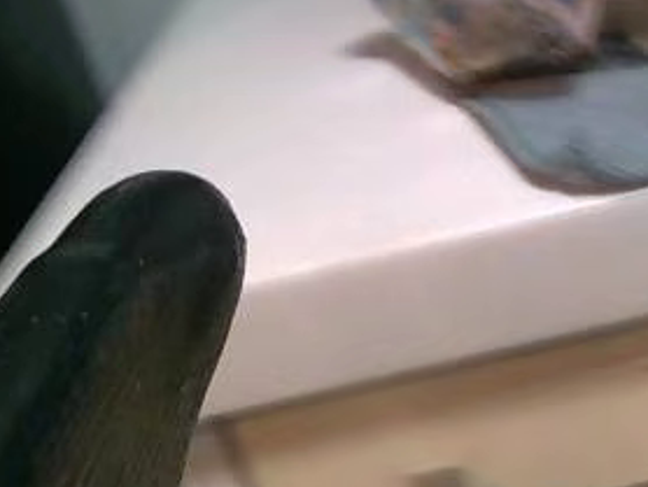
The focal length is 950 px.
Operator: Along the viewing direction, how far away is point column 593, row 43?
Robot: 223 millimeters
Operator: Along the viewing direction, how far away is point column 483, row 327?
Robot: 208 millimeters
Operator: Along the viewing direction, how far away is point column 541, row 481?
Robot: 240 millimeters
